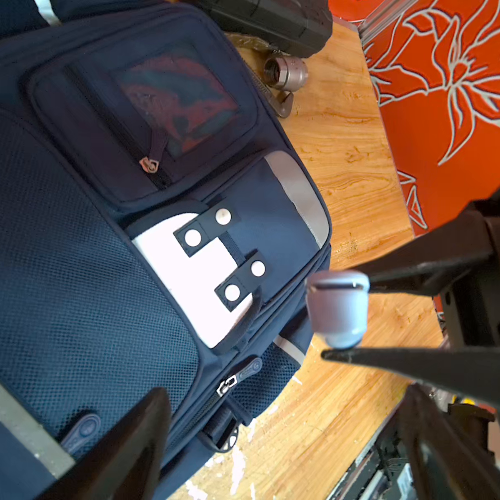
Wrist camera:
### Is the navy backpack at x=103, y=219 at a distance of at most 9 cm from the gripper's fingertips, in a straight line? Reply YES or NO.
NO

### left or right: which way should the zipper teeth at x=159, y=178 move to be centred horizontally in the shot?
right

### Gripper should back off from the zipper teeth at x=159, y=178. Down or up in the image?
down

